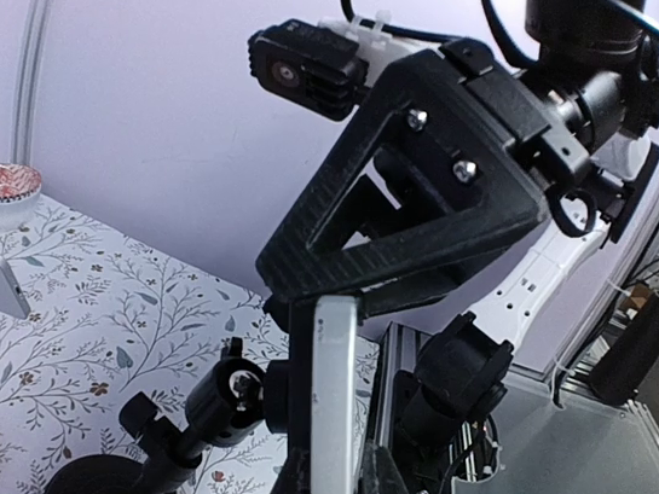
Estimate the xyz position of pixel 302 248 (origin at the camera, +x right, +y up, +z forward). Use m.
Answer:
(-0.007, 0.000, 0.107)

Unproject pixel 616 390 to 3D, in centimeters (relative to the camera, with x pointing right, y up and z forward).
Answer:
(50.7, -25.3, 57.8)

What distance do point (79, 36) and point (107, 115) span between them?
0.492ft

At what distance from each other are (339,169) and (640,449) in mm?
726

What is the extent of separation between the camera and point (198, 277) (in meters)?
0.556

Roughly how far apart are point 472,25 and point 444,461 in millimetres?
508

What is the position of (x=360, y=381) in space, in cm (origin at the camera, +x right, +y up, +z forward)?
(3.7, -16.1, 47.6)

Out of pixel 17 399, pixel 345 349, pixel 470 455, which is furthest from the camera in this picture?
pixel 470 455

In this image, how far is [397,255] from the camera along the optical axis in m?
0.104

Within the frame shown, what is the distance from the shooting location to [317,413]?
80 millimetres

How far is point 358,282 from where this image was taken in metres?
0.103

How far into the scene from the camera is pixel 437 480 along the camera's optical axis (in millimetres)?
356

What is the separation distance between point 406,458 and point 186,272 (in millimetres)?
377

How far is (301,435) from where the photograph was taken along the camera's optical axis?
89 millimetres

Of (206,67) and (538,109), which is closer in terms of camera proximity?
(538,109)

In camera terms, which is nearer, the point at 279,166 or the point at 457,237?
the point at 457,237

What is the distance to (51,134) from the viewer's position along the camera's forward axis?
60.2 centimetres

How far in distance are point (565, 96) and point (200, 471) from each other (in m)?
0.364

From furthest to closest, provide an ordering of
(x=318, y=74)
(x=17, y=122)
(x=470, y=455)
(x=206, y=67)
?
(x=17, y=122), (x=206, y=67), (x=470, y=455), (x=318, y=74)

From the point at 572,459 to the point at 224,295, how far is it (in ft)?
1.738

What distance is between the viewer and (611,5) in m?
0.114

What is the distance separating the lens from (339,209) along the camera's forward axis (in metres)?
0.112

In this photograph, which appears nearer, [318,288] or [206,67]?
[318,288]
